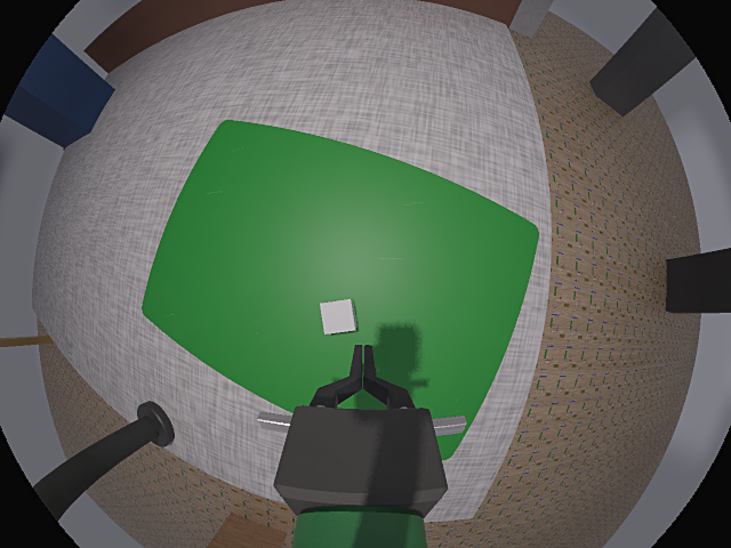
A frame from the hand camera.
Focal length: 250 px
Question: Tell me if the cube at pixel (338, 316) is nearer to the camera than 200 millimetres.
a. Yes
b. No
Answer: b

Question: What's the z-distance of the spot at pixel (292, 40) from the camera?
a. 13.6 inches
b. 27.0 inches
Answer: a

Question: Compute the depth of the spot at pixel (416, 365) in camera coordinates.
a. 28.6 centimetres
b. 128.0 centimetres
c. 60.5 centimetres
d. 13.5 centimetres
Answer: a

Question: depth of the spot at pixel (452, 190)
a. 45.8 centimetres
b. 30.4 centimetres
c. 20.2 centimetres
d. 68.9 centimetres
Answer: b

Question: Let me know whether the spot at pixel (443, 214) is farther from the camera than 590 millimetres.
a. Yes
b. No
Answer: b

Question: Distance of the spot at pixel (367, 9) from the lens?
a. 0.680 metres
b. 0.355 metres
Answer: b

